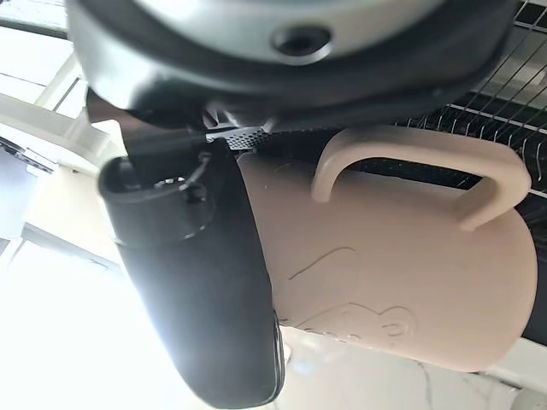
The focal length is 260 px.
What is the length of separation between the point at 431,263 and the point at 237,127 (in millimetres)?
81

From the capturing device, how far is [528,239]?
0.087 meters

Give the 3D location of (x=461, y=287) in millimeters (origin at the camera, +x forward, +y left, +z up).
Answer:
(90, -66, -26)

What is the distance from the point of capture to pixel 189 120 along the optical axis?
58mm

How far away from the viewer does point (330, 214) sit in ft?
0.310

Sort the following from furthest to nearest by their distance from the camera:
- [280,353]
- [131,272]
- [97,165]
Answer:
[97,165]
[280,353]
[131,272]

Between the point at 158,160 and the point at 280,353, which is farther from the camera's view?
the point at 280,353

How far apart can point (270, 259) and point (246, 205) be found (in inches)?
1.14

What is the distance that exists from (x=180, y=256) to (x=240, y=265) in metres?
0.016

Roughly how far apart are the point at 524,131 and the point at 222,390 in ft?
1.657

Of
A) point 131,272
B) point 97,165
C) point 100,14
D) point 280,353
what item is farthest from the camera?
point 97,165

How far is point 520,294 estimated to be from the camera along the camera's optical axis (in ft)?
0.277

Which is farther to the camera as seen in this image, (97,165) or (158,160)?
(97,165)

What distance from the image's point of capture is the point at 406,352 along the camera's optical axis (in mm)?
97

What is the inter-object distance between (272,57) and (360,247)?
0.070 m

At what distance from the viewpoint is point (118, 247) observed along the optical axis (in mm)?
61

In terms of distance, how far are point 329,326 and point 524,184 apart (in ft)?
0.251

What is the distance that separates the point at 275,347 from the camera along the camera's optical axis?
83 millimetres

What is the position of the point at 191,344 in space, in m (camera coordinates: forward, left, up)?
(0.073, 0.023, -0.037)

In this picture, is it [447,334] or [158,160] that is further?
[447,334]

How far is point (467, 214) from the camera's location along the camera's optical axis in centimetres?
8.9

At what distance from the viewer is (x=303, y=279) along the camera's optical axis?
9.3 cm

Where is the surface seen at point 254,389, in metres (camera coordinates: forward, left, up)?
(0.082, 0.006, -0.056)
